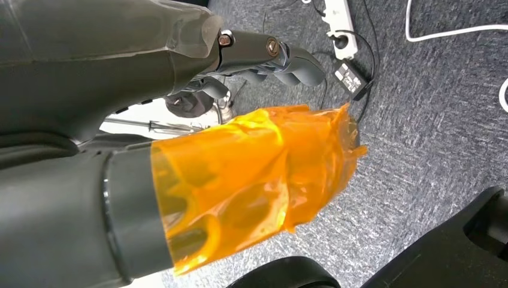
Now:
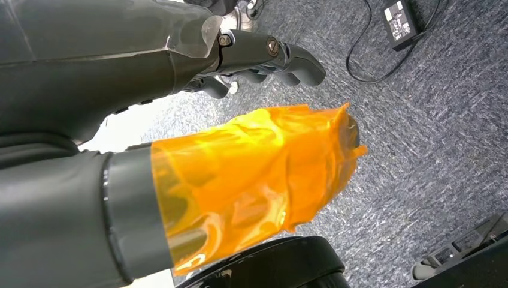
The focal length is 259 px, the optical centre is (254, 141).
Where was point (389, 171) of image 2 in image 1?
[394, 207]
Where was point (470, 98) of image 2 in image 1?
[433, 120]
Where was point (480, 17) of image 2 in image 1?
[409, 59]
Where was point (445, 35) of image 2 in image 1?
[389, 78]
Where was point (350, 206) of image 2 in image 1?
[372, 254]
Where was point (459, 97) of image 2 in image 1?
[424, 122]
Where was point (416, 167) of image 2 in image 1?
[416, 196]
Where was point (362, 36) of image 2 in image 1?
[325, 97]
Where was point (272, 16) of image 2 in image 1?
[246, 102]
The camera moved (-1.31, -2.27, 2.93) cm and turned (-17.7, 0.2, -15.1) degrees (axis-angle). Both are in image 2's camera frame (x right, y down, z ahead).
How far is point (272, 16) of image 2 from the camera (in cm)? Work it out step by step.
In image 1: (246, 102)
Lens distortion: small
Without the rotation = (246, 102) rotated by (17.7, -0.2, 15.1) degrees = (267, 13)
Shift in x = 267 - 272 = -5 px, too small to triangulate
Depth ≈ 87.1 cm
